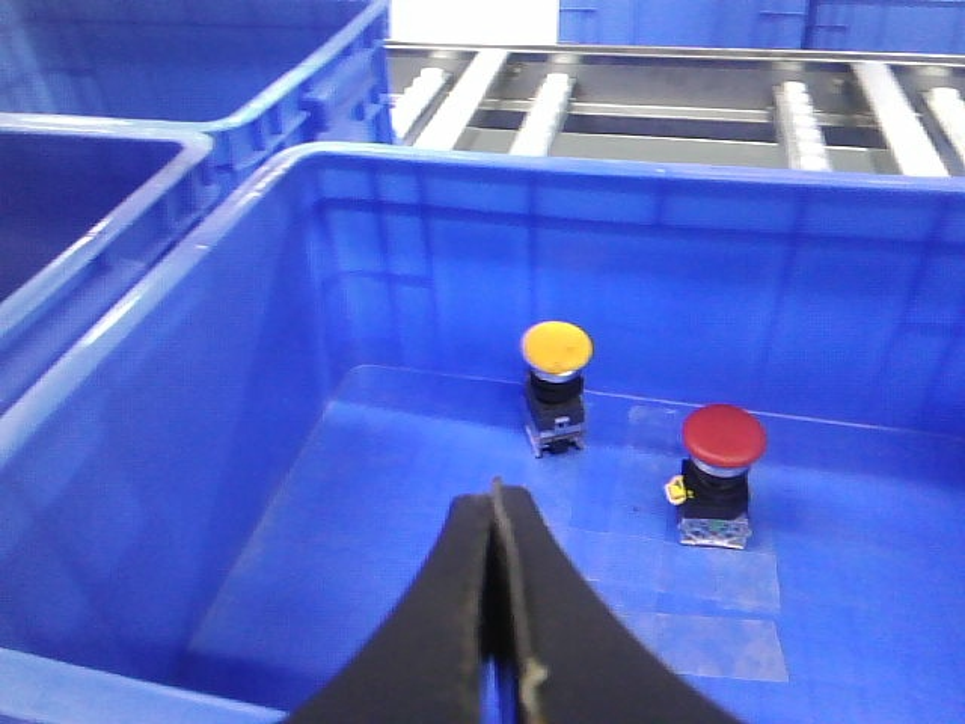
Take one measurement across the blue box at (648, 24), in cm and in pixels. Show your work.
Physical span ≈ 42.0 cm
Edges: (560, 24), (804, 24)
Span in the image = 804 - 560 = 244 px
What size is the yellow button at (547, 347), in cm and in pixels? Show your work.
Physical span ≈ 3.8 cm
Edges: (522, 347), (591, 347)
Span in the image = 591 - 522 = 69 px
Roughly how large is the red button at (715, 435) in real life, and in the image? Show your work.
Physical span ≈ 3.8 cm
Edges: (683, 435), (765, 435)
Span in the image = 765 - 683 = 82 px
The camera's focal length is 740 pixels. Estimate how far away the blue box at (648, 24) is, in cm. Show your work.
Distance = focal length * physical span / span in the image = 740 * 42.0 / 244 = 127.4 cm
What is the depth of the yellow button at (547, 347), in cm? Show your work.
Distance = focal length * physical span / span in the image = 740 * 3.8 / 69 = 40.8 cm
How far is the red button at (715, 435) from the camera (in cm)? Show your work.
Distance = focal length * physical span / span in the image = 740 * 3.8 / 82 = 34.3 cm
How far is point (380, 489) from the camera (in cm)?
43.9
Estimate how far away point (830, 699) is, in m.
0.33
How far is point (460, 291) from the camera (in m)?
0.46
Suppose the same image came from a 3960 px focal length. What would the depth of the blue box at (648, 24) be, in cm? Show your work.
Distance = focal length * physical span / span in the image = 3960 * 42.0 / 244 = 681.6 cm
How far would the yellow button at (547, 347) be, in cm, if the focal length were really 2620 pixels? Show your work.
Distance = focal length * physical span / span in the image = 2620 * 3.8 / 69 = 144.3 cm
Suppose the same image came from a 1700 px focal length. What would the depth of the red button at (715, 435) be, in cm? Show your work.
Distance = focal length * physical span / span in the image = 1700 * 3.8 / 82 = 78.8 cm
